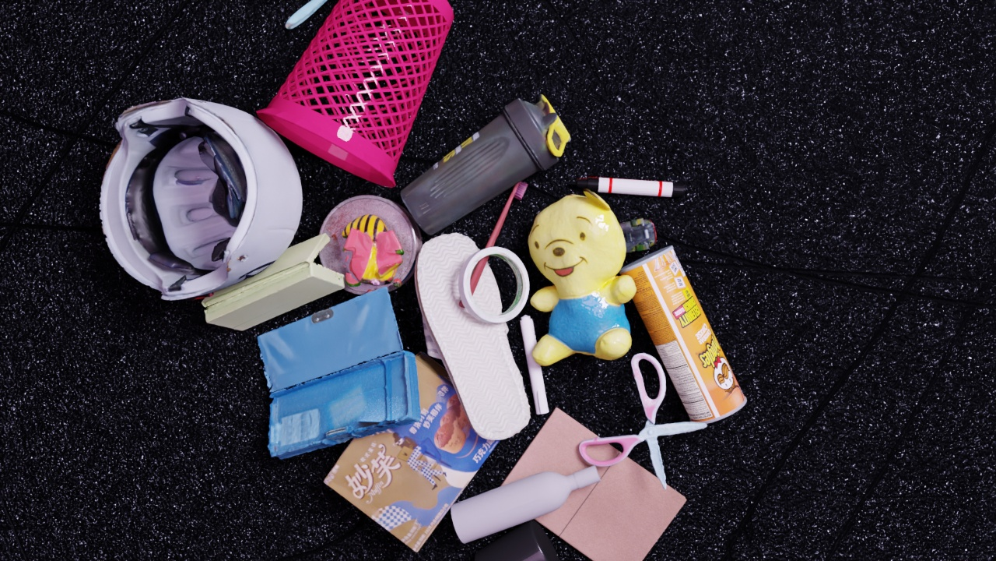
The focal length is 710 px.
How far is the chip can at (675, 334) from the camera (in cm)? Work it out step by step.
Opposite edges: (644, 256), (722, 418)
Real size across the line of sight ≈ 22.8 cm
Size in pixels = √((722 − 644)² + (418 − 256)²) = 180 px
Depth = focal length × real size / size in pixels = 710 × 22.8 / 180 = 89.9 cm
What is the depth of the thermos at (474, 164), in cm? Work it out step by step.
Opposite edges: (408, 211), (558, 115)
Real size across the line of sight ≈ 22.7 cm
Size in pixels = √((558 − 408)² + (211 − 115)²) = 178 px
Depth = focal length × real size / size in pixels = 710 × 22.7 / 178 = 90.5 cm
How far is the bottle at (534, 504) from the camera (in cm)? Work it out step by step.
Opposite edges: (453, 525), (598, 473)
Real size across the line of sight ≈ 20.1 cm
Size in pixels = √((598 − 453)² + (525 − 473)²) = 154 px
Depth = focal length × real size / size in pixels = 710 × 20.1 / 154 = 92.7 cm
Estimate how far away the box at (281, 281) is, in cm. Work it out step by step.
Opposite edges: (205, 321), (330, 269)
Real size across the line of sight ≈ 17.4 cm
Size in pixels = √((330 − 205)² + (321 − 269)²) = 135 px
Depth = focal length × real size / size in pixels = 710 × 17.4 / 135 = 91.5 cm
